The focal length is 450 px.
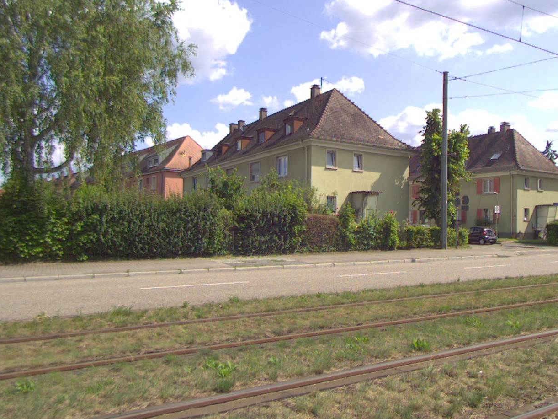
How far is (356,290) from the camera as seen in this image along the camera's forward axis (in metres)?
9.12

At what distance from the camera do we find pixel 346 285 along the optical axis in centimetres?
1079

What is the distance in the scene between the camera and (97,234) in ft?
59.5

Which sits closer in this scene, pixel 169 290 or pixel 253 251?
pixel 169 290

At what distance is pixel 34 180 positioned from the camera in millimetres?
17475

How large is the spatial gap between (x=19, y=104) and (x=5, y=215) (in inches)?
152

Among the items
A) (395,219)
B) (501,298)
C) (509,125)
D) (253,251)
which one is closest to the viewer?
(501,298)

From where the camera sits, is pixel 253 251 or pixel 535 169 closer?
pixel 253 251

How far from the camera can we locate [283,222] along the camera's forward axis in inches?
879

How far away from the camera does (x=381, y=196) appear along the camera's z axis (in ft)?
102

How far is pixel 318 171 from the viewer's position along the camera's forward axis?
93.0 feet

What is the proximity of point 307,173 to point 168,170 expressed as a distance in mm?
28862

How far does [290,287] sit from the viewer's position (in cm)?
1055

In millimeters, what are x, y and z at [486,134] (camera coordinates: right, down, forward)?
(22222, -7738, 47219)

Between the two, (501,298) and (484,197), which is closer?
(501,298)

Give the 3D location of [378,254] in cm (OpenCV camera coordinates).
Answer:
(473, 205, 2114)

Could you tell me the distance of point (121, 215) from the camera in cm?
1861

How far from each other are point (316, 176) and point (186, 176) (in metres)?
23.3

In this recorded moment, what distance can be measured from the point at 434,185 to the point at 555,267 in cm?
1707

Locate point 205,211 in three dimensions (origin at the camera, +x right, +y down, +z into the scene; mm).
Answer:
(-3282, 99, 20452)

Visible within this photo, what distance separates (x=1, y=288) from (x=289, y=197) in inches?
528

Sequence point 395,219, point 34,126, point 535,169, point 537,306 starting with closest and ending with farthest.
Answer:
point 537,306 → point 34,126 → point 395,219 → point 535,169

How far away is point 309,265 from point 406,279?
233 inches
